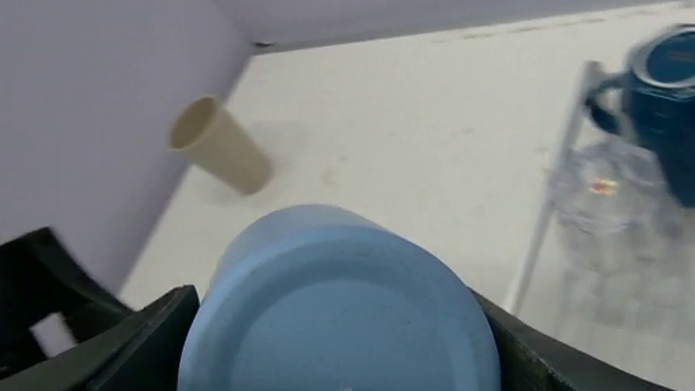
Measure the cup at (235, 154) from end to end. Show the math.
Physical size ≈ 14.5 cm
Edges: (181, 113), (268, 179)
Apparent size = √((268 - 181)² + (179 - 113)²) = 109 px
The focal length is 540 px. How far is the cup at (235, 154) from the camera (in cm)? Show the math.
Depth = focal length × physical size / apparent size = 540 × 14.5 / 109 = 71.8 cm
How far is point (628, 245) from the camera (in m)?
0.327
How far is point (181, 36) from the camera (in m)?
0.886
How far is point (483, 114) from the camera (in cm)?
58.8
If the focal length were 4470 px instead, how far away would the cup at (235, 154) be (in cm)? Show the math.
Depth = focal length × physical size / apparent size = 4470 × 14.5 / 109 = 594.6 cm
